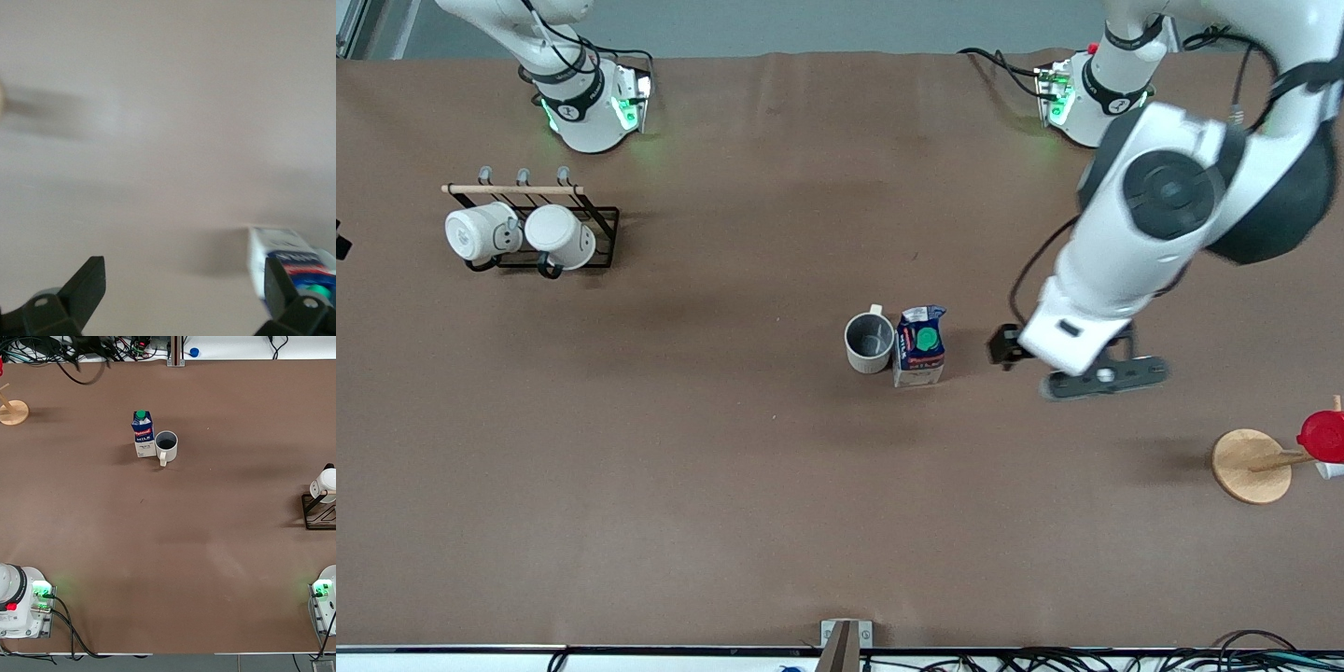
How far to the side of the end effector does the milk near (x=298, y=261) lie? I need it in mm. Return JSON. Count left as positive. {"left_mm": -133}
